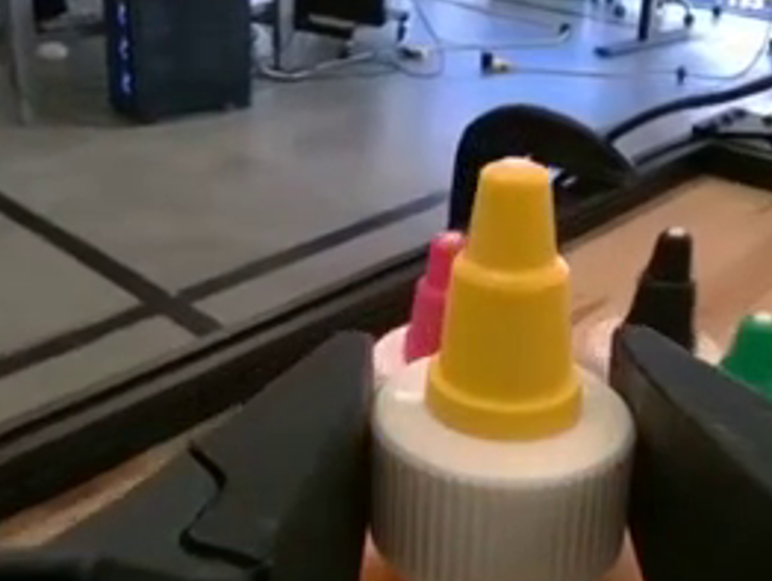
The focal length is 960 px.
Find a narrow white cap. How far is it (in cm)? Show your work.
Pixel: (502, 511)
Edge pixels: (375, 479), (625, 498)
Span in the image = √((625 - 375)² + (498 - 479)²) = 251 px
Actual span ≈ 2.4 cm
Depth = focal length · actual span / span in the image = 960 · 2.4 / 251 = 9.2 cm
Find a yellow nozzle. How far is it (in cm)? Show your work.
Pixel: (502, 378)
Edge pixels: (503, 160), (503, 437)
Span in the image = 437 - 160 = 277 px
Actual span ≈ 2.6 cm
Depth = focal length · actual span / span in the image = 960 · 2.6 / 277 = 9.0 cm
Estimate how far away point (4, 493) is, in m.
0.274
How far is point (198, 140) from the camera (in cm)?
303.6
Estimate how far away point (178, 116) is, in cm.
326.6
